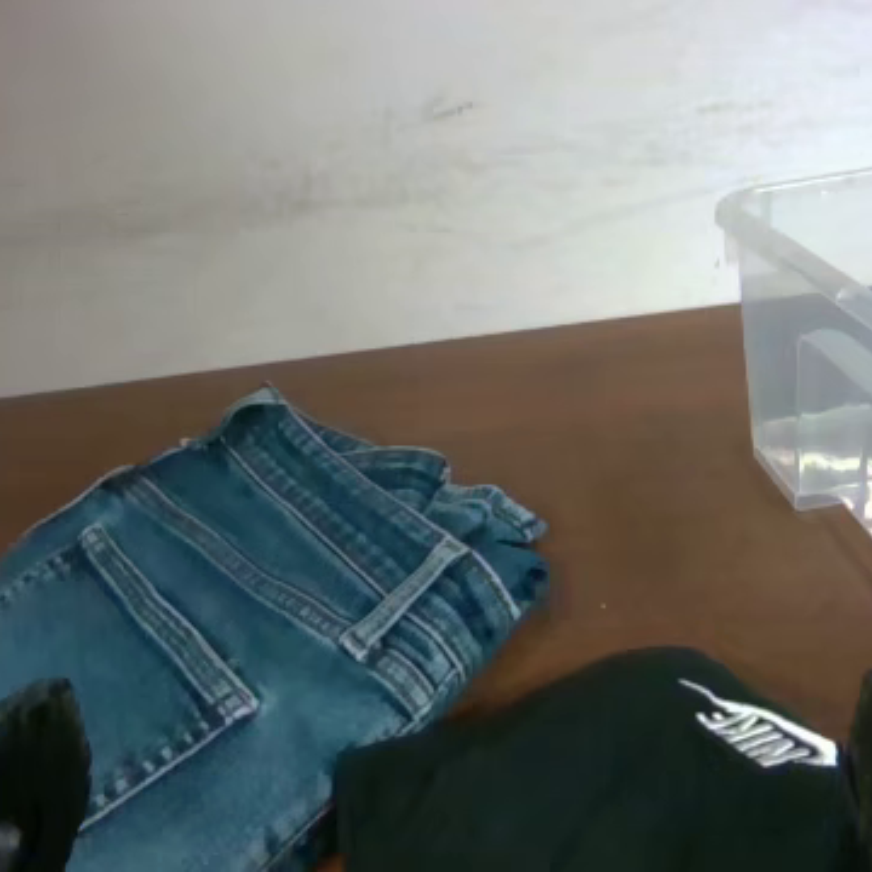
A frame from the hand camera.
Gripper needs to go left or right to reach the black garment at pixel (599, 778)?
Right, no doubt.
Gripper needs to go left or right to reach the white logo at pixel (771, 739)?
Going by the photo, right.
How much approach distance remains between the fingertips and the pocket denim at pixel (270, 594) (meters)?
0.198 meters ahead.
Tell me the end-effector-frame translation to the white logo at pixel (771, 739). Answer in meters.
In the gripper frame, the offset from the fingertips to the white logo at pixel (771, 739) is 0.084 meters right, 0.102 meters down and 0.091 meters forward.
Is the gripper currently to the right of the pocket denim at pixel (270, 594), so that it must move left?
Yes
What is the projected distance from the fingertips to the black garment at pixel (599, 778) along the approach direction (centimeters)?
Approx. 9.2 centimeters.
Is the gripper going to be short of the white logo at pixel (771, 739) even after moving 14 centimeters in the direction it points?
No
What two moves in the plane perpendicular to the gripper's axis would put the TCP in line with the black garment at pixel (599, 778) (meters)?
The gripper should go 0.037 meters right and 0.119 meters down.
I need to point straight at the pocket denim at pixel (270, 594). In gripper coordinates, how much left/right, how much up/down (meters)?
Aligning the claw with the pocket denim at pixel (270, 594) in gripper coordinates takes 0.087 meters left and 0.133 meters down.
